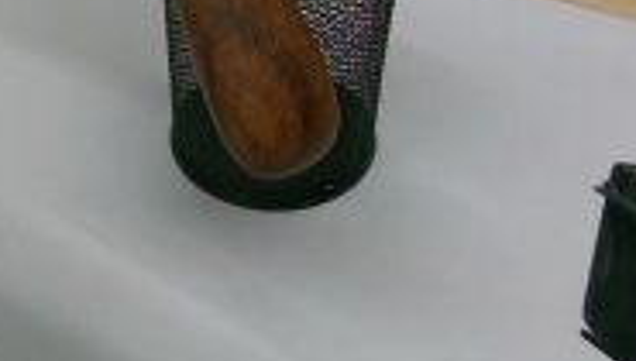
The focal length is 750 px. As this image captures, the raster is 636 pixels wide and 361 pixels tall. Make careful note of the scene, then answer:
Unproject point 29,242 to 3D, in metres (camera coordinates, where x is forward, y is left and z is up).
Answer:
(0.262, 0.106, -0.023)

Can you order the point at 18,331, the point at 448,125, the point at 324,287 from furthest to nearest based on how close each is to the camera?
the point at 448,125, the point at 324,287, the point at 18,331

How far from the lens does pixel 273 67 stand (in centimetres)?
16.3

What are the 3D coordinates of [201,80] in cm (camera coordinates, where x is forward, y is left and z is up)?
(16.5, 2.6, 2.2)

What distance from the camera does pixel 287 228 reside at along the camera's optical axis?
0.28 m

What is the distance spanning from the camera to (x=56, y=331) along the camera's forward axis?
23.8cm

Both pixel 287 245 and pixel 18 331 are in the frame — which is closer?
pixel 18 331

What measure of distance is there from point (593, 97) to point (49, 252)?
232mm

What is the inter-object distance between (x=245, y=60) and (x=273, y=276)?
4.59 inches

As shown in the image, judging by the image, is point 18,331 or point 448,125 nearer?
point 18,331

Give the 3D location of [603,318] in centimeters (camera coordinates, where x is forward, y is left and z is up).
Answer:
(9.0, -3.0, -1.5)

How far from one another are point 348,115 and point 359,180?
0.04 metres

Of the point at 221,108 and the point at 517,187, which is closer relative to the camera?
the point at 221,108

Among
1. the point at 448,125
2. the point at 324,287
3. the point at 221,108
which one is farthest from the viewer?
the point at 448,125

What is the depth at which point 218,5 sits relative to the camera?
160 millimetres

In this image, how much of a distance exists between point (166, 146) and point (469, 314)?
13.0 cm

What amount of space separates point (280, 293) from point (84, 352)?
0.07 m

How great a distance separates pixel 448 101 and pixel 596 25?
9.6 centimetres

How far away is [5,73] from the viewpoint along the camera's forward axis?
329 millimetres

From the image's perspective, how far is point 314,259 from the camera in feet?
0.88

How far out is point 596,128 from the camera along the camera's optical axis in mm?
328

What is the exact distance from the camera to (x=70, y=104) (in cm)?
31.7

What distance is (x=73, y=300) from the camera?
0.809 feet
